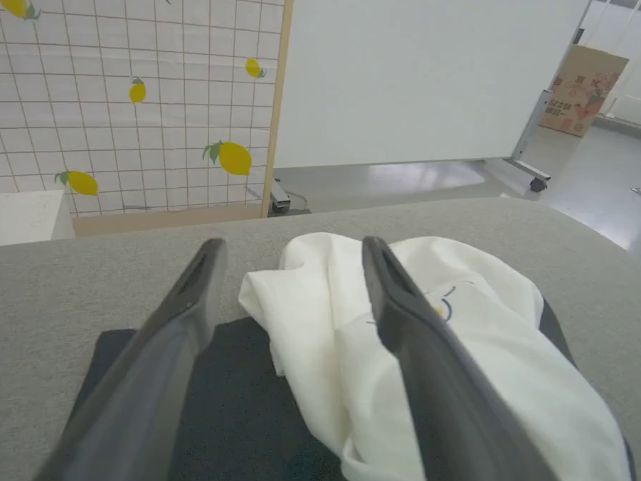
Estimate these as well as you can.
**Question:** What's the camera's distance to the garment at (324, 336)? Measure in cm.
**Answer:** Approx. 21.3 centimeters.

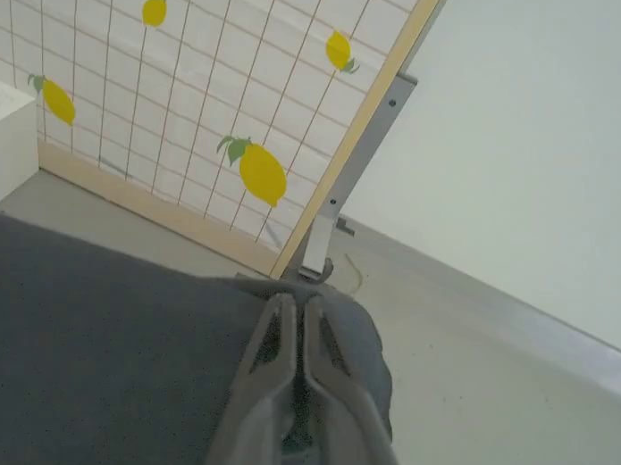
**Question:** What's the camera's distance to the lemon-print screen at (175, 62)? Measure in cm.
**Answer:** Approx. 59.9 centimeters.

